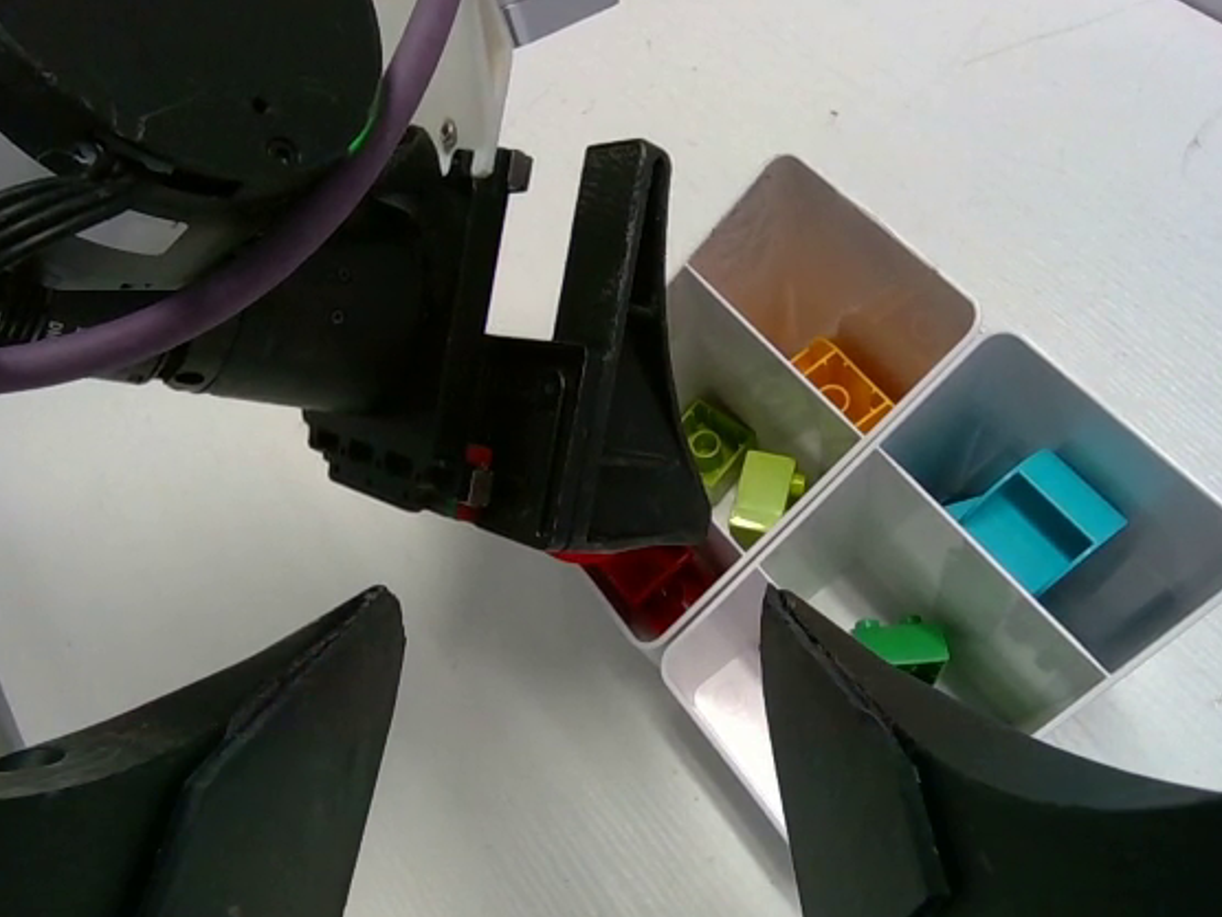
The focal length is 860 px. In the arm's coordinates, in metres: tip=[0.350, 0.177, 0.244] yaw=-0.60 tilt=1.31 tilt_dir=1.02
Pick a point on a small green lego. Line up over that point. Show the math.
Small green lego: at (911, 645)
Where the gripper would land: (701, 774)
Error right in the picture: about 0.082 m
Error up in the picture: about 0.036 m
Picture right, in the arm's axes = (cos(yaw), sin(yaw)) = (cos(-0.60), sin(-0.60)) = (0.825, -0.565)
Picture up, in the arm's axes = (-sin(yaw), cos(yaw)) = (0.565, 0.825)
Move = error right * picture right + error up * picture up = 0.082 * (0.825, -0.565) + 0.036 * (0.565, 0.825) = (0.088, -0.017) m
Target = tip + move = (0.350, 0.177) + (0.088, -0.017) = (0.438, 0.160) m
Distance to move = sqrt(0.088^2 + (-0.017)^2) = 0.090 m
Lined up before the move (within 0.02 m)? 0.090 >= 0.02, so no
